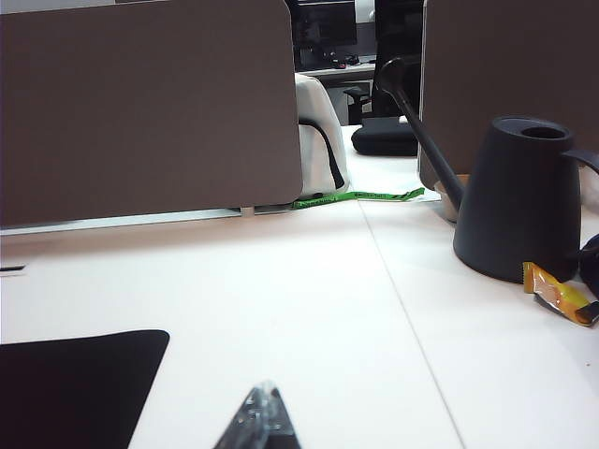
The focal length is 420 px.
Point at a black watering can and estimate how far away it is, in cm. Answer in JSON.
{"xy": [515, 197], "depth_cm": 47.8}
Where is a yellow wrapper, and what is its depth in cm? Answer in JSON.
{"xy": [559, 294], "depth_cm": 44.9}
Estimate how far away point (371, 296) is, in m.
0.50
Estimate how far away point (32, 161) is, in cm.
68.6
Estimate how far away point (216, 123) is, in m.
0.67
